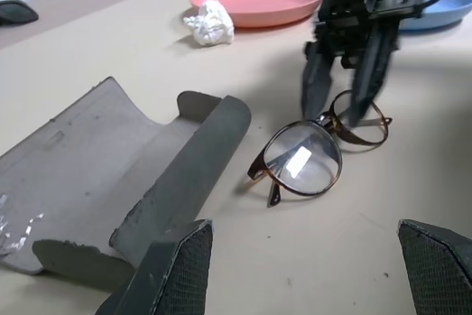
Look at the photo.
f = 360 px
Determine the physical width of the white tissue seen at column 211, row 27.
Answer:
About 0.048 metres, judging by the image.
